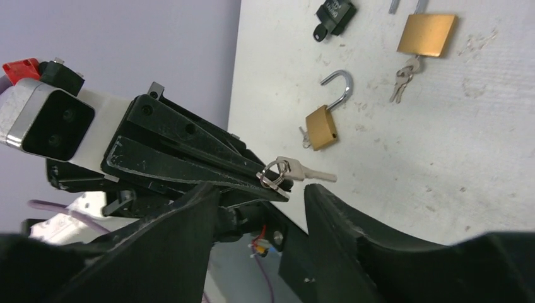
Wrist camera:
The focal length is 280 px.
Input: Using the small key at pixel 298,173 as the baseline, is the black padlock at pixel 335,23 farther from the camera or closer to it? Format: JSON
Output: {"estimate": "farther"}
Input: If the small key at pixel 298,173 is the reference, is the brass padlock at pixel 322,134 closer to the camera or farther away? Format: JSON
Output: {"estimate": "farther"}
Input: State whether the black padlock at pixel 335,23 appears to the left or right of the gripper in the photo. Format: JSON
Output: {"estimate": "right"}
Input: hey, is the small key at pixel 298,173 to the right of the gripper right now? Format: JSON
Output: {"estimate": true}
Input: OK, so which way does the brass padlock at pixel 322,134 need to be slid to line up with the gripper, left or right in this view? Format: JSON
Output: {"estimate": "left"}
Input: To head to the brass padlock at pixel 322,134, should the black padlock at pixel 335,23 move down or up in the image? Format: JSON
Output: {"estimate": "down"}
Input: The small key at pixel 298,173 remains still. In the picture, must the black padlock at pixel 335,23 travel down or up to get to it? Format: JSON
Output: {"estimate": "down"}
